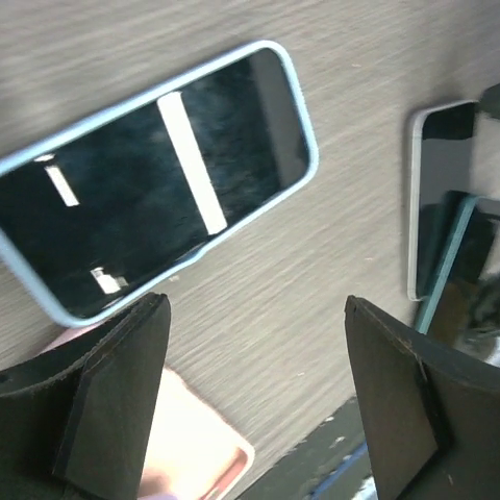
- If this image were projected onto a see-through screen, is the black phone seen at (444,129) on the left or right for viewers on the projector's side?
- right
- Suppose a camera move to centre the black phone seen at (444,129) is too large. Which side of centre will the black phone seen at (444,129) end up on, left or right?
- left
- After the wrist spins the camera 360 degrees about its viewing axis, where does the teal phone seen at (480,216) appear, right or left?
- right
